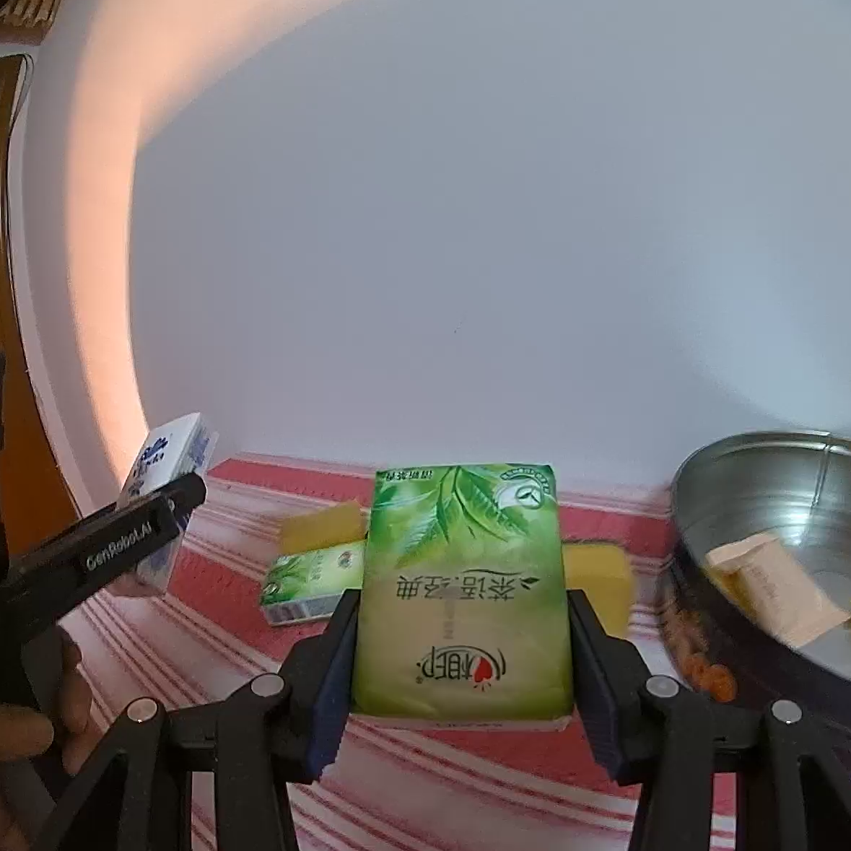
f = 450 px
If the green tissue pack at column 462, row 637 were nudged slightly rightward in the image, would it get farther sideways from the yellow sponge at column 598, row 569?
no
Imagine arms parked at each side of the frame. Which arm, left or right, would need to stretch more to reach the yellow sponge at column 598, row 569?
left
